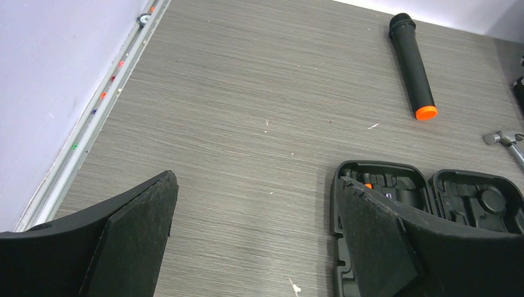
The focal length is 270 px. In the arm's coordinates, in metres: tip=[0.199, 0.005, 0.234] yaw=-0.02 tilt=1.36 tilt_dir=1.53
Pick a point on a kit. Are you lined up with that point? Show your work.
Kit: pixel (472, 198)
Spot straight below the gripper: (238, 244)
Offset right in the image ≈ 0.351 m
Offset up in the image ≈ 0.068 m
Image right, in the arm's axes = (cos(yaw), sin(yaw)) = (cos(-0.02), sin(-0.02)) = (1.000, -0.020)
Image up, in the arm's axes = (-sin(yaw), cos(yaw)) = (0.020, 1.000)
Move = offset right × image right + offset up × image up = 0.351 × (1.000, -0.020) + 0.068 × (0.020, 1.000) = (0.352, 0.061) m
Target = tip + move = (0.199, 0.005) + (0.352, 0.061) = (0.551, 0.066) m
Length of the move = √(0.352² + 0.061²) = 0.357 m
Lined up (within 0.02 m)? 0.357 ≥ 0.02, so no
